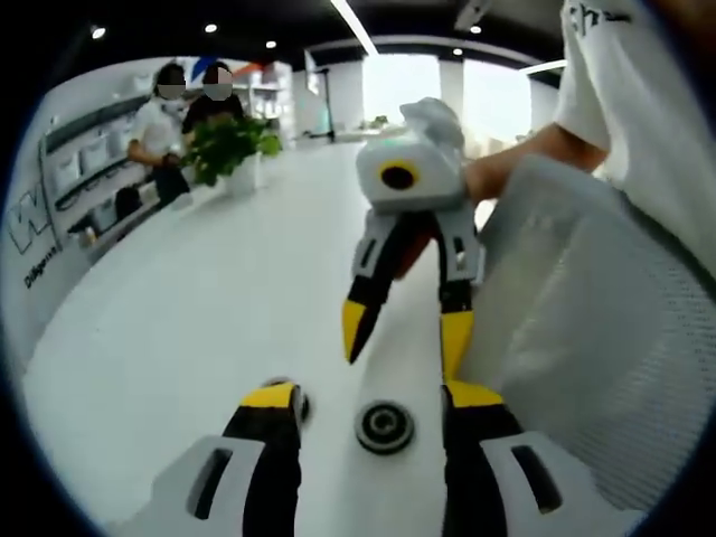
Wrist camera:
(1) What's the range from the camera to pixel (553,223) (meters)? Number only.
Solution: 0.159
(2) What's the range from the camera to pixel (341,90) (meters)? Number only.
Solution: 3.764
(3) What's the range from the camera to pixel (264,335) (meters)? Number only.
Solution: 0.238
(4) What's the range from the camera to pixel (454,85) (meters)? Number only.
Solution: 3.312
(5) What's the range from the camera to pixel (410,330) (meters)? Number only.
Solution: 0.236
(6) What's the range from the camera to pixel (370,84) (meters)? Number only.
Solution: 3.622
